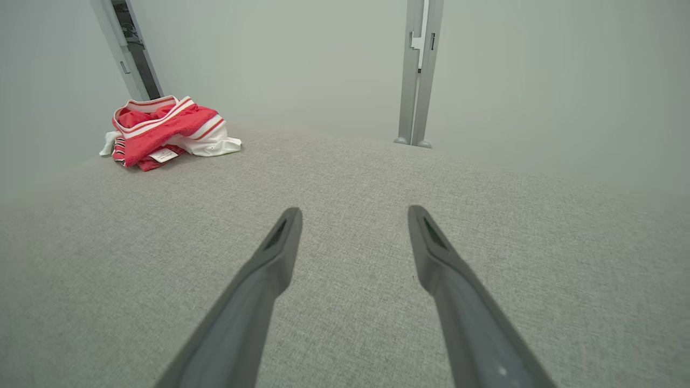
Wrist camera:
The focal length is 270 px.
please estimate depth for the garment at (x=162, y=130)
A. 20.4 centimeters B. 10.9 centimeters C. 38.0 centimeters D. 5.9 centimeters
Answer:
C
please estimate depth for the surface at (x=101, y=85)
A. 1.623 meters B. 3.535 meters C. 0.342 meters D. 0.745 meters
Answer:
D
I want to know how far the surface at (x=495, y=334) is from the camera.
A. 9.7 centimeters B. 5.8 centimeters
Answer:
B
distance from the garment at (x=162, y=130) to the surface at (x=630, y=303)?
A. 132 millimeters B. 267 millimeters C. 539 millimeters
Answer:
C
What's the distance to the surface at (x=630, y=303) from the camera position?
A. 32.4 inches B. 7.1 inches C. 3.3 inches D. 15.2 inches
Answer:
B
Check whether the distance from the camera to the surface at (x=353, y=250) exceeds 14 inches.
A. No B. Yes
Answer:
A
